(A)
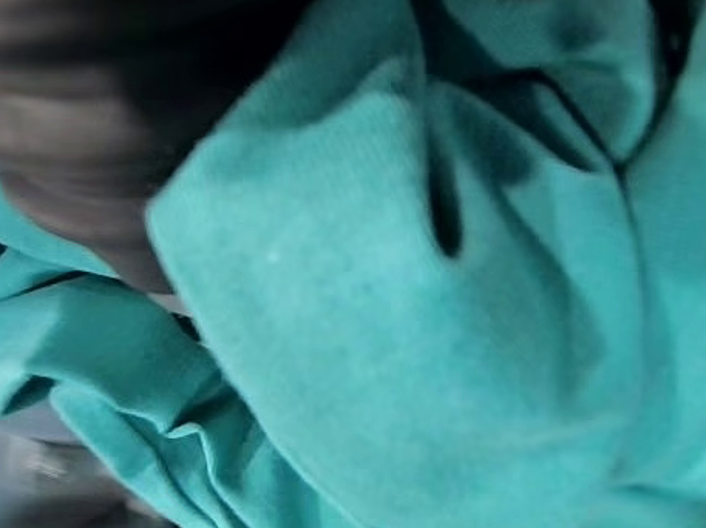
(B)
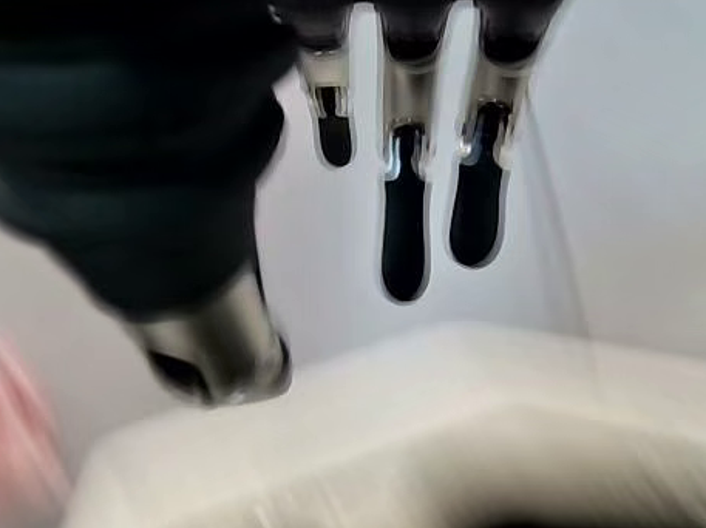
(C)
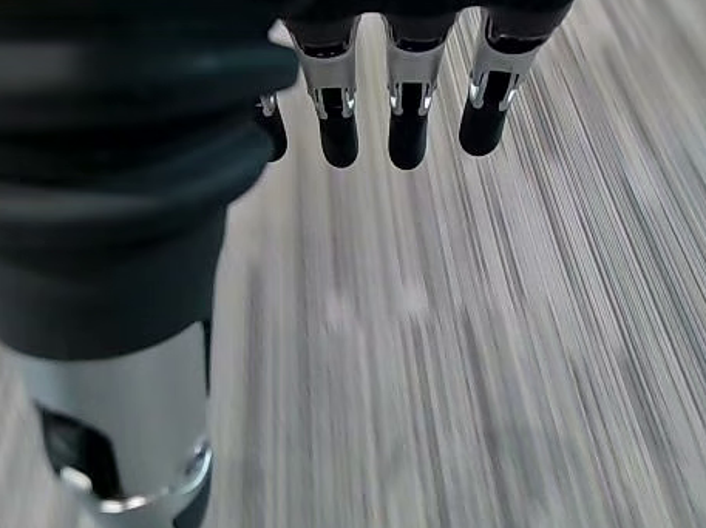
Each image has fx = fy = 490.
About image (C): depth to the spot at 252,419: 543mm.
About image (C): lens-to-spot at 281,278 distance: 617mm.
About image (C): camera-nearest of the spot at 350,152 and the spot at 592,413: The spot at 350,152.
